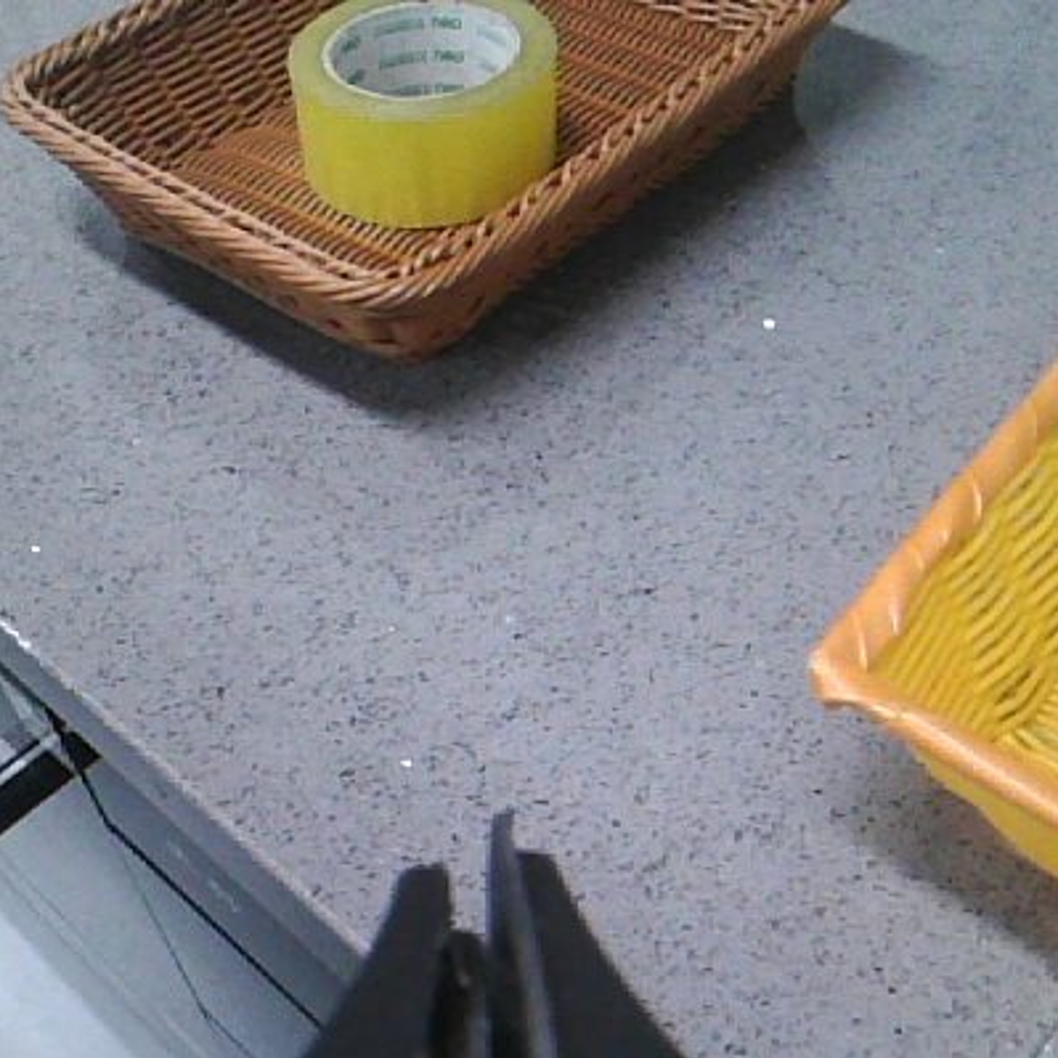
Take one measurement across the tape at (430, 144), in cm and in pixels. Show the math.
Actual size ~ 10.4 cm
Edge pixels: (298, 114), (555, 114)
Size in pixels = 555 - 298 = 257 px
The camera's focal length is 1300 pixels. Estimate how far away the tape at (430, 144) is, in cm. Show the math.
Depth = focal length * actual size / size in pixels = 1300 * 10.4 / 257 = 52.6 cm
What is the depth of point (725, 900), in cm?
35.2
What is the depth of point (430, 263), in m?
0.439
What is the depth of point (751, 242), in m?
0.542
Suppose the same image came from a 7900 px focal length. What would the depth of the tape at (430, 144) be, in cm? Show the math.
Depth = focal length * actual size / size in pixels = 7900 * 10.4 / 257 = 319.7 cm
